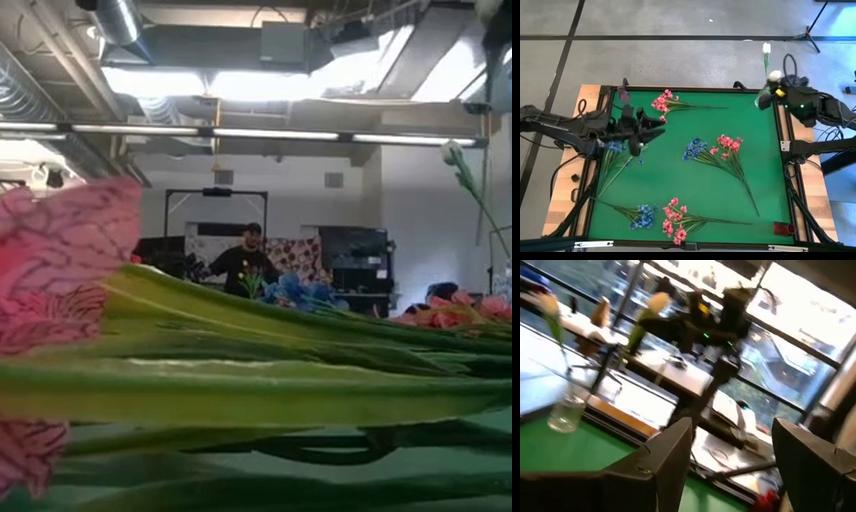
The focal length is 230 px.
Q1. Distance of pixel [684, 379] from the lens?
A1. Approx. 1.17 metres.

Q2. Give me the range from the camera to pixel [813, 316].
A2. Approx. 3.05 metres.

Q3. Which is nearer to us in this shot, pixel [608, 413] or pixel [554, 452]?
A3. Pixel [554, 452].

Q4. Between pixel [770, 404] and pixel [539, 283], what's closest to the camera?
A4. Pixel [539, 283].

